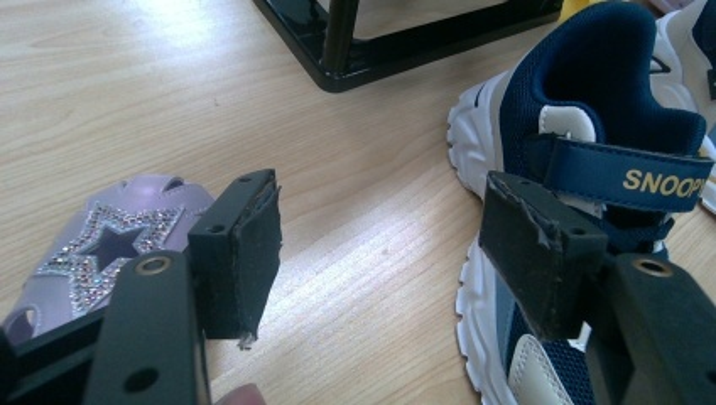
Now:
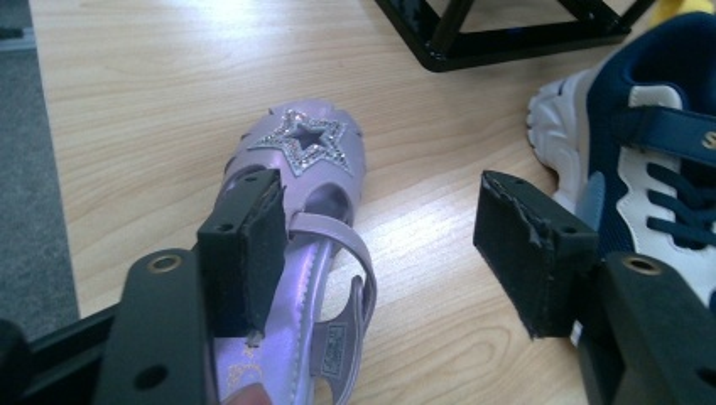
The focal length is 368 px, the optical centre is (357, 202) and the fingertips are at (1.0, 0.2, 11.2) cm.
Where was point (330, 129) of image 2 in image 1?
[151, 226]
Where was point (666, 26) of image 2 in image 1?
[574, 23]
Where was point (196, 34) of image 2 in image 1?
[26, 93]
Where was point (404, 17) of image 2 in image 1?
[292, 31]
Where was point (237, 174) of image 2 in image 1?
[13, 318]
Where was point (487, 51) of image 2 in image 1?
[396, 58]
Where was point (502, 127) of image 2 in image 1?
[418, 149]
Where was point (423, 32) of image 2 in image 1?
[313, 48]
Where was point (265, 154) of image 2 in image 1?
[46, 287]
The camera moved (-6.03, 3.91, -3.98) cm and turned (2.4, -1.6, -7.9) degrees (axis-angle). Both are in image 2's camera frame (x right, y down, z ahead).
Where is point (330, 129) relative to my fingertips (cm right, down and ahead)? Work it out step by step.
In image 1: (151, 226)
Lens distortion: small
Without the rotation = (151, 226) rotated by (-2.4, 1.6, 7.9) degrees = (162, 213)
Shift in x = 162 − 330 = -168 px
Pixels from centre = 162 − 357 = -195 px
Depth = (focal length × move right − pixels from centre × move ahead) / shift = (368 × (-6.03) − (-195) × (-3.98)) / (-168) = (-2219.04 − 776.1) / (-168) = -2995.14 / (-168) = 17.8 cm
Right of the camera = (x − centre x) × depth / focal length = (330 − 357) × 17.8 / 368 = -1.3 cm
Down from the camera = (y − centre y) × depth / focal length = (129 − 202) × 17.8 / 368 = -3.5 cm
Offset = (right, down, depth) − fingertips = (-1.3, -3.5, 17.8) − (1.0, 0.2, 11.2) = (-2.3, -3.7, 6.6) cm
Would the fingertips close on that exact spot? no
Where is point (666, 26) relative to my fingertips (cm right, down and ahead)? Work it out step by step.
In image 1: (574, 23)
Lens distortion: small
Without the rotation = (574, 23) rotated by (-2.4, 1.6, 7.9) degrees = (606, 71)
Shift in x = 606 − 666 = -60 px
Pixels from centre = 606 − 357 = 249 px
Depth = (focal length × move right − pixels from centre × move ahead) / shift = (368 × (-6.03) − 249 × (-3.98)) / (-60) = (-2219.04 − (-991.02)) / (-60) = -1228.02 / (-60) = 20.5 cm
Right of the camera ≈ 17.4 cm
Down from the camera ≈ -9.9 cm
Offset = (right, down, depth) − fingertips = (17.4, -9.9, 20.5) − (1.0, 0.2, 11.2) = (16.4, -10.1, 9.3) cm
Would the fingertips close on that exact spot? no
